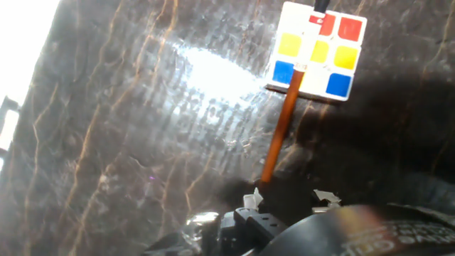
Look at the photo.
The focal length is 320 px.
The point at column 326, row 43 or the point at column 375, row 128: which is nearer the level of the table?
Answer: The point at column 375, row 128
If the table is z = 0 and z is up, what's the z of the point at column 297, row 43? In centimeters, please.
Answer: About 5.5 cm
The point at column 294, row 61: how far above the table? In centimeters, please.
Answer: About 5.6 cm
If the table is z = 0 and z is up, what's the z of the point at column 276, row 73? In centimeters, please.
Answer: About 5.5 cm
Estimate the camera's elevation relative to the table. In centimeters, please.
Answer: About 27.5 cm
